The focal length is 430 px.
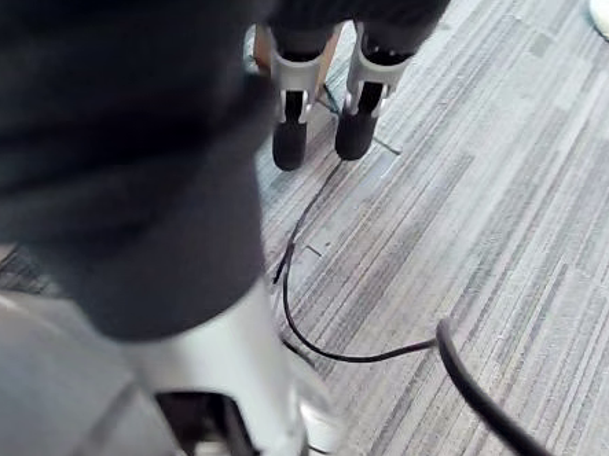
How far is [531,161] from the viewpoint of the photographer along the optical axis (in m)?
0.78

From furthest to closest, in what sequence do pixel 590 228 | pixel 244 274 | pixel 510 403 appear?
pixel 590 228 → pixel 510 403 → pixel 244 274

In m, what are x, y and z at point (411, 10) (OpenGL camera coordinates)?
(0.020, 0.042, -0.087)

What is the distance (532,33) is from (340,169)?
0.53m

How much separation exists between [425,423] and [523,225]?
0.36m

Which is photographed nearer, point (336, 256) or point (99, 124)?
point (99, 124)

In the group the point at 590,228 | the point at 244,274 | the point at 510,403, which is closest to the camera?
the point at 244,274

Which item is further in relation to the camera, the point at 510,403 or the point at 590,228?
the point at 590,228

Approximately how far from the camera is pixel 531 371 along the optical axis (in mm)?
616

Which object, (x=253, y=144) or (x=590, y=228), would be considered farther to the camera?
(x=590, y=228)

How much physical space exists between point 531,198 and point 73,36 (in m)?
0.79

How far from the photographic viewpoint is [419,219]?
700 millimetres

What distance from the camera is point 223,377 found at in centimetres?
13.5

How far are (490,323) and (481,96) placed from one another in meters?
0.43

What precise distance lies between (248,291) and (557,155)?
2.704 feet

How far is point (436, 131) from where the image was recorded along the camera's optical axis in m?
0.78

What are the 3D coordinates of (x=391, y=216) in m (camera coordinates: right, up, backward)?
(0.137, 0.018, -0.695)

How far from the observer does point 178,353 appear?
0.414 feet

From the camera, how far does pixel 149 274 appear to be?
0.359 feet

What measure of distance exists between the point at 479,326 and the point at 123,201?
2.069 ft

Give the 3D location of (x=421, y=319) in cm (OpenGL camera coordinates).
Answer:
(16.9, -13.3, -62.6)

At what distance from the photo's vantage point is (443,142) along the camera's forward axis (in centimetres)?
77.5

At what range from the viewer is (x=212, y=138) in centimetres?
10.0
